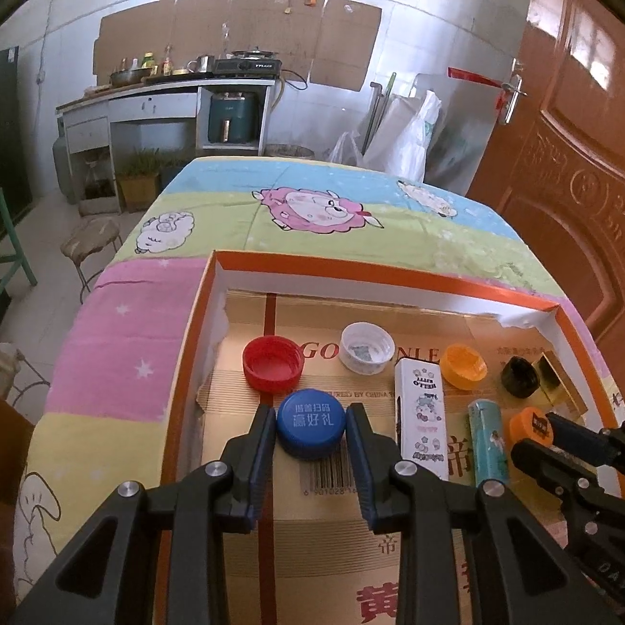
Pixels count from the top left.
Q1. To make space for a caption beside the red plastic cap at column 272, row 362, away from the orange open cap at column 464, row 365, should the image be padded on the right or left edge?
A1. left

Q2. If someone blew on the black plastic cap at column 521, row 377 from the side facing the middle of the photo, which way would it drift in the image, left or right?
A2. right

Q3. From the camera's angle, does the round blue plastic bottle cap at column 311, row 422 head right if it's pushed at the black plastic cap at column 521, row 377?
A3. yes

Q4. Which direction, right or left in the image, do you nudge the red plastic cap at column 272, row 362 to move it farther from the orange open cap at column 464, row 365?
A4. left

